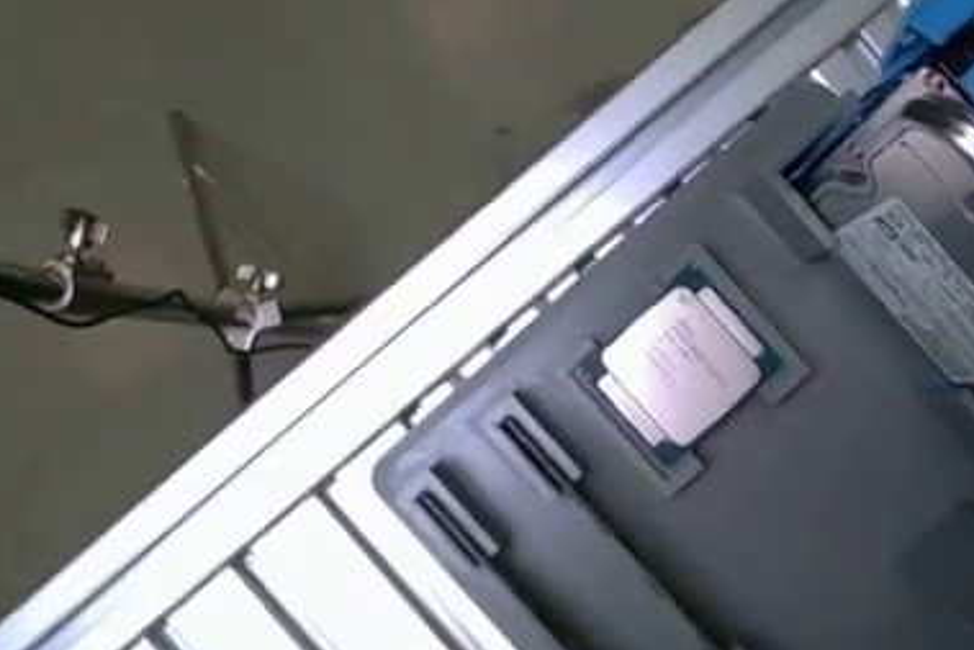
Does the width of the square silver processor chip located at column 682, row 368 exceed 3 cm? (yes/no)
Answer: Yes.
